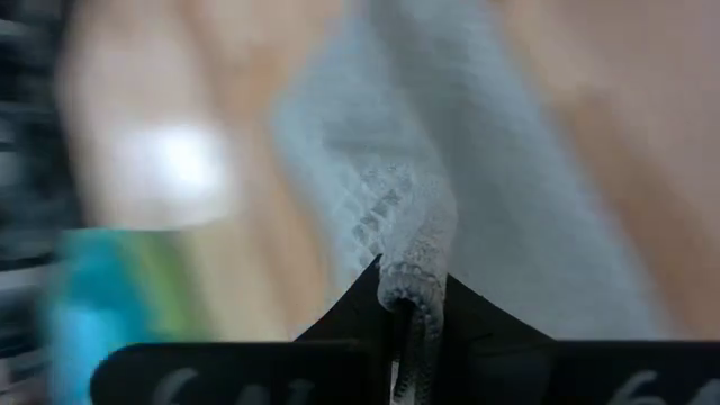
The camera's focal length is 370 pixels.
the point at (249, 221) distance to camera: 24 centimetres
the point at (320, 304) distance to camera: 20 centimetres
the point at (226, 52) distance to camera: 24 centimetres
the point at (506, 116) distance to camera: 13 centimetres
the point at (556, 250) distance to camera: 12 centimetres
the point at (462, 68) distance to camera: 14 centimetres
